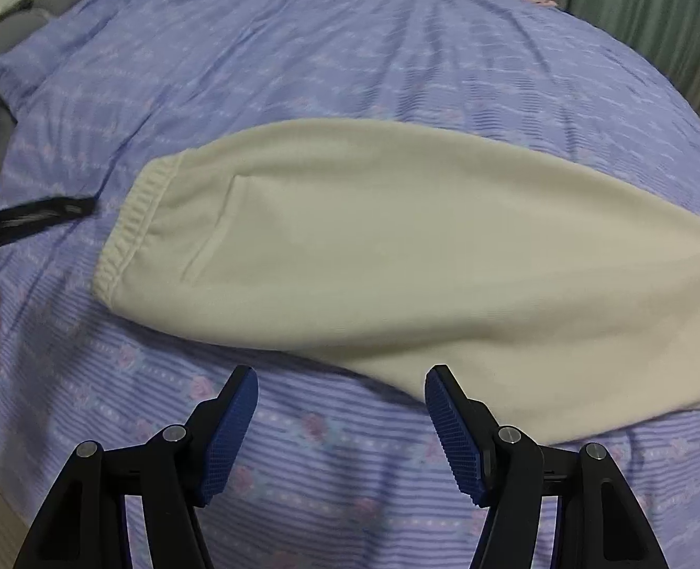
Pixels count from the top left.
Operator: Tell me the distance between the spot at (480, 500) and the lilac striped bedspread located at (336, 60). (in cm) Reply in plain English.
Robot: The distance separating the spot at (480, 500) and the lilac striped bedspread located at (336, 60) is roughly 47.0 cm.
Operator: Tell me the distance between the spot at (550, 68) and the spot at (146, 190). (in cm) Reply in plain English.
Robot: The distance separating the spot at (550, 68) and the spot at (146, 190) is roughly 59.2 cm.
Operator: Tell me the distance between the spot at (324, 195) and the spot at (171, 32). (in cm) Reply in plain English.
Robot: The distance separating the spot at (324, 195) and the spot at (171, 32) is roughly 50.3 cm.
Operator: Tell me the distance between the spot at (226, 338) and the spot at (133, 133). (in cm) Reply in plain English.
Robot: The distance separating the spot at (226, 338) and the spot at (133, 133) is roughly 33.4 cm.
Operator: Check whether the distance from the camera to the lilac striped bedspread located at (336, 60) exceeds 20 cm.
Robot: Yep.
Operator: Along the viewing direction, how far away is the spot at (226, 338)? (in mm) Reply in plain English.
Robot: The range from the camera to the spot at (226, 338) is 205 mm.
